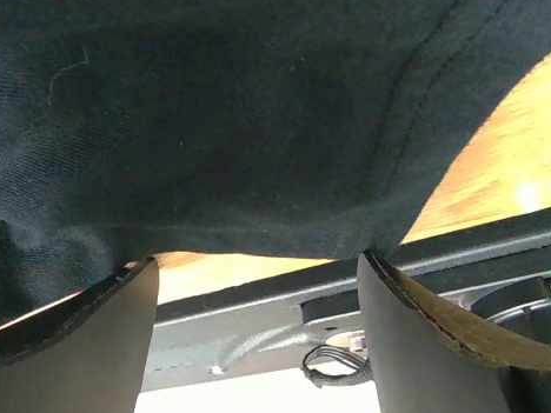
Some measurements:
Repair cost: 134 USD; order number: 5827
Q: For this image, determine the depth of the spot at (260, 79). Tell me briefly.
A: Around 8.7 cm.
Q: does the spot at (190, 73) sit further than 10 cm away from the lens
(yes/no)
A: No.
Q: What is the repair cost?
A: 134 USD
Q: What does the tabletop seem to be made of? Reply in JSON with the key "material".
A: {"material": "wood"}
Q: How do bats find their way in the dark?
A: Many bats use echolocation, making sounds and listening for the echoes.
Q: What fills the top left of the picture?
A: Dark fabric
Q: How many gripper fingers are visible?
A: Two
